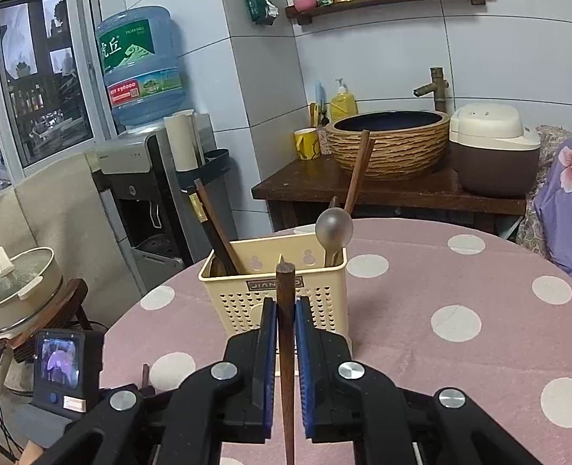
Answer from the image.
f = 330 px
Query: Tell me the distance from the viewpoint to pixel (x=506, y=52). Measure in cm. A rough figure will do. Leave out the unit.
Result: 79
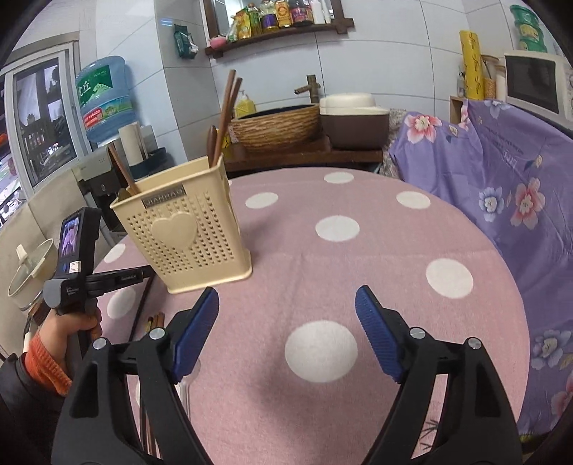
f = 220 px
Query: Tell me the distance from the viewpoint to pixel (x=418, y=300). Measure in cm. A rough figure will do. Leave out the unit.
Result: 21
